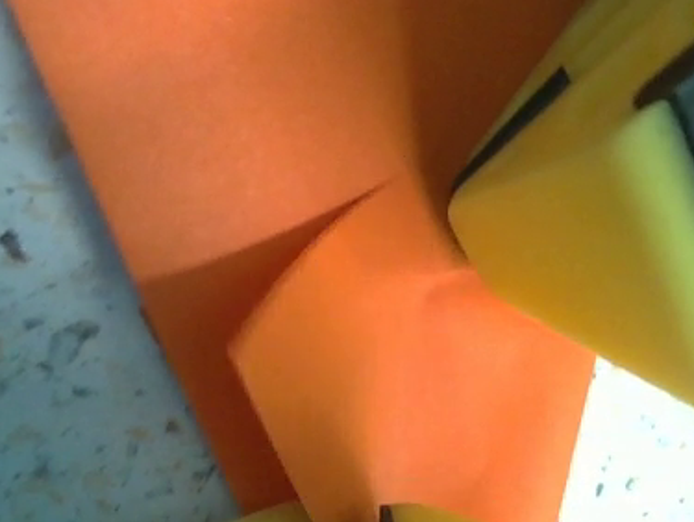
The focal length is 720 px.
What is the true 3D distance from point [406, 352] to point [359, 419]? Answer in centimetres.
Answer:
1.1 cm
Quick one: depth of point [491, 152]? Answer in centimetres.
Answer:
9.0 cm
Quick one: point [382, 130] nearer the lens than point [587, 456]? True or false?
Answer:
True
Where along the depth axis is point [359, 419], counting from the camera? Answer in centimetres.
Answer:
8.9 cm
